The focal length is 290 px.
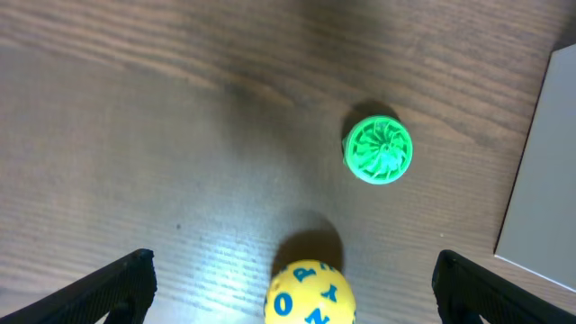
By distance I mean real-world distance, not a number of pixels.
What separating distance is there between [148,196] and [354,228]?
17.1 cm

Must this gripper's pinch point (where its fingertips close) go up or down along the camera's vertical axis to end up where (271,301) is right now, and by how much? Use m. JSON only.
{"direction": "down", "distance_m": 0.060}

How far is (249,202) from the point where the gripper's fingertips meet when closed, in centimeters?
15.0

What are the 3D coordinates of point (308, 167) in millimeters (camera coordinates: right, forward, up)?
(15, 244, -4)

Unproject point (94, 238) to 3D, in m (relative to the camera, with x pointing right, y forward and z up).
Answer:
(-0.159, 0.234, -0.061)

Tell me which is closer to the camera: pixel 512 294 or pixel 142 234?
pixel 512 294

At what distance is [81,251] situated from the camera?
0.234 meters

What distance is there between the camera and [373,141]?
221mm

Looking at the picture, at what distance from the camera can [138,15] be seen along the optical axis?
0.233 m

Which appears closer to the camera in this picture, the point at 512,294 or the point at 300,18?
the point at 512,294

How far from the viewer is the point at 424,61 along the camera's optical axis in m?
0.248

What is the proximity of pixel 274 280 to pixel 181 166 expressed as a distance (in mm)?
116

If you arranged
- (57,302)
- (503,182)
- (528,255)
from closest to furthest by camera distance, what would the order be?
(57,302) → (528,255) → (503,182)

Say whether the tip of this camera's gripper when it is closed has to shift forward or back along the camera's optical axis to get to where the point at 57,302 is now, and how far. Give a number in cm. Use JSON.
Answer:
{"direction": "back", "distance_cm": 3.3}

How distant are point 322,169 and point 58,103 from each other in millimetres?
218

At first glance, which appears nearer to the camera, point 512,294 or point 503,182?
point 512,294

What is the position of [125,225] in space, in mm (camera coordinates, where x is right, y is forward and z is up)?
(-134, 236, -51)

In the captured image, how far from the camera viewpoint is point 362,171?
22.3cm

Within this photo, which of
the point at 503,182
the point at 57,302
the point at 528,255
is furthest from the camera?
the point at 503,182

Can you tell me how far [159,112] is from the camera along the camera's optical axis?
236mm

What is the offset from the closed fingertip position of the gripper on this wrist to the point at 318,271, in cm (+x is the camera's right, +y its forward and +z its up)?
(2.0, 10.7, -4.2)

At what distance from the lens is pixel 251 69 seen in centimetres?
24.0

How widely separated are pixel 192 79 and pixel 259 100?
0.057 m

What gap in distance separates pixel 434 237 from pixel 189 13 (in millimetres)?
278

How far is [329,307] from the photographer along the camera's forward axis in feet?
0.608

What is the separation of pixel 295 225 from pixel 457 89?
182 mm

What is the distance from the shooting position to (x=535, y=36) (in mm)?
254
